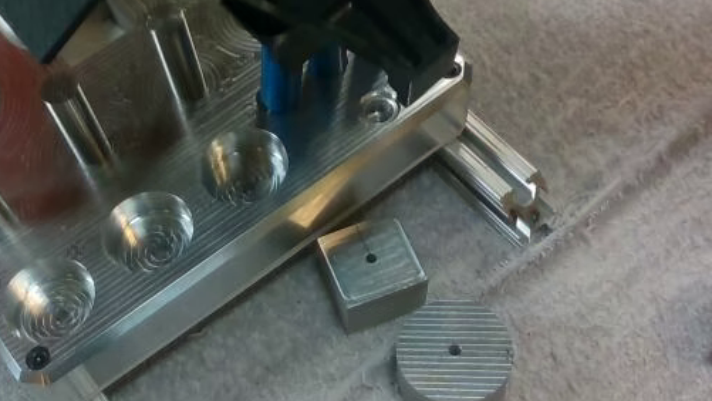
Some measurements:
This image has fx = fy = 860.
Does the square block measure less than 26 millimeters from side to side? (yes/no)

No

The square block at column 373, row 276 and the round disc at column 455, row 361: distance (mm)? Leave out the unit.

54

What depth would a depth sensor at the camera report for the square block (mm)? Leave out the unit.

391

